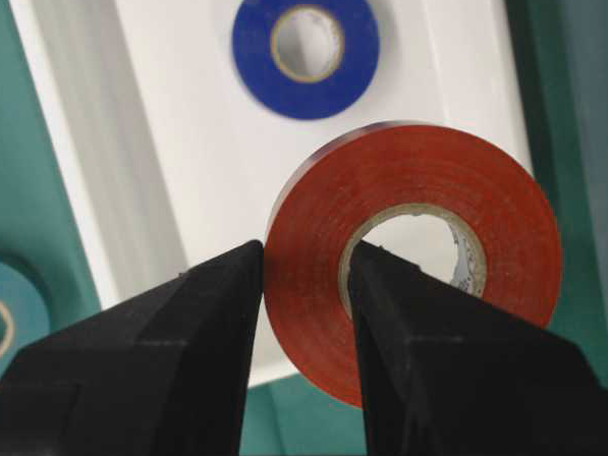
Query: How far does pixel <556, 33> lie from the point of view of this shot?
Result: Roughly 36.8 cm
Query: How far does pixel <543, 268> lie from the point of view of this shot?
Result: Roughly 15.8 cm
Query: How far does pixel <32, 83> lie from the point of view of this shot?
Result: Roughly 32.4 cm
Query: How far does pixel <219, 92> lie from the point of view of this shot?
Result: Roughly 34.0 cm
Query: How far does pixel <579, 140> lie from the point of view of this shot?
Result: Roughly 37.7 cm
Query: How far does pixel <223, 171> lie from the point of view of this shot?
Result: Roughly 34.6 cm
